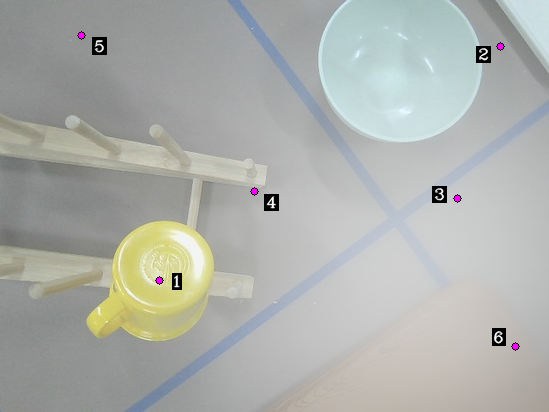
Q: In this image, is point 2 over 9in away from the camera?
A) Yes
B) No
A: A
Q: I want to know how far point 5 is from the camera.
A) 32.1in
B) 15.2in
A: B
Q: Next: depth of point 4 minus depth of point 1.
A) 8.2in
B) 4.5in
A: B
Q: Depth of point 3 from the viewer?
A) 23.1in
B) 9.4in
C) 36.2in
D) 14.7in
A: D
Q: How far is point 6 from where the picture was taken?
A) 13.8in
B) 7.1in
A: A
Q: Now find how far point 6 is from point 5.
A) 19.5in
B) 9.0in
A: A
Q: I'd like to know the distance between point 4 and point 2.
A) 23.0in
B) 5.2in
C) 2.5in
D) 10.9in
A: D
